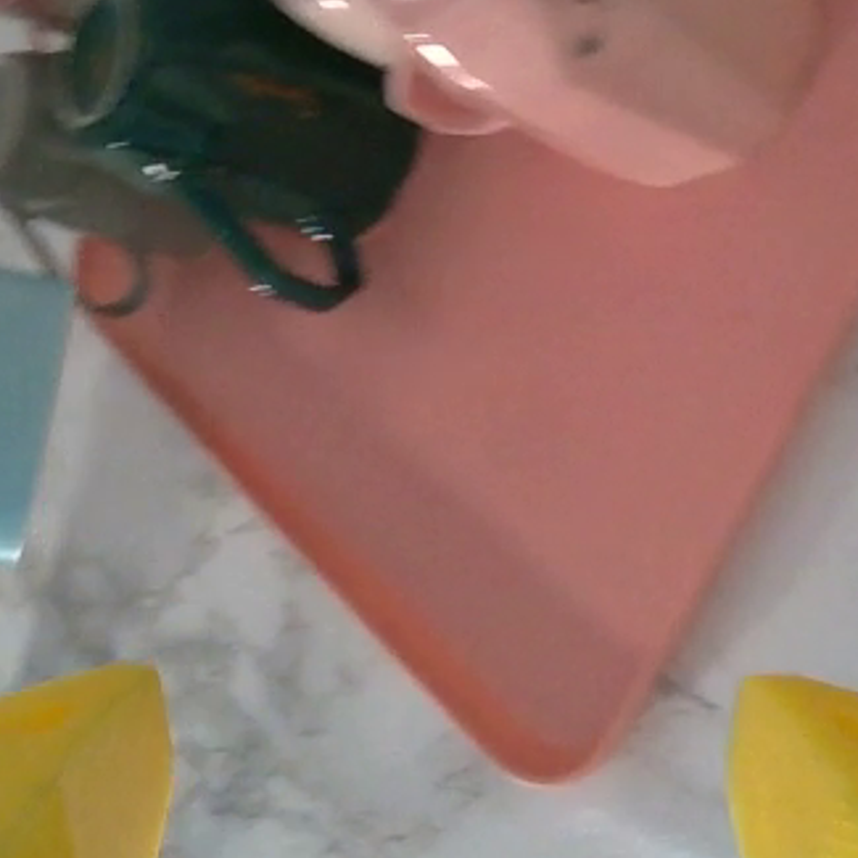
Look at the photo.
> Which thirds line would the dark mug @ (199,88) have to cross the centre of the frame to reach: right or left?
right
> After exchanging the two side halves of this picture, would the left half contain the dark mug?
no
